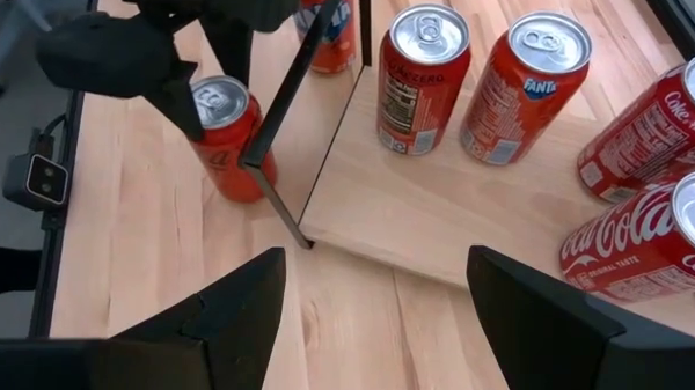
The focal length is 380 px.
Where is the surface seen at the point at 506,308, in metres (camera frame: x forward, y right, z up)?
(0.085, 0.036, -0.026)

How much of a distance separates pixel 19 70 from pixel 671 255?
211.9cm

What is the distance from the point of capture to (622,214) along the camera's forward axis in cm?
23.7

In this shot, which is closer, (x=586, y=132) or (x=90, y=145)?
(x=586, y=132)

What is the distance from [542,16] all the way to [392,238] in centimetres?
20.4

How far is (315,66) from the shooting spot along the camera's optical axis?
0.44 m

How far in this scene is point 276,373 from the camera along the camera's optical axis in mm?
326

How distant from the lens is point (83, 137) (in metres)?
0.43

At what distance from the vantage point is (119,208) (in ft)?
1.30

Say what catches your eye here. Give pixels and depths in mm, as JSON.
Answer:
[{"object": "shelf board", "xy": [407, 216], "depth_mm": 336}]

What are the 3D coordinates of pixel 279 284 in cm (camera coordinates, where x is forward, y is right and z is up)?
(9.7, -1.8, -2.3)

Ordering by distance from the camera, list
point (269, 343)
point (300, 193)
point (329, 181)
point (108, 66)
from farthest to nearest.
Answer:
point (300, 193)
point (329, 181)
point (108, 66)
point (269, 343)

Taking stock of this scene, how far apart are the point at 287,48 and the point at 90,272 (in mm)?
335

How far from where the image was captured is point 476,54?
0.46m

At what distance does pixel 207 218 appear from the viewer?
387 mm

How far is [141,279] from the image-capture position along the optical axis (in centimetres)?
36.4

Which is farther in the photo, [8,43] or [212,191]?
[8,43]

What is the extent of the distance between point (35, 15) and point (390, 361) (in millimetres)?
1882
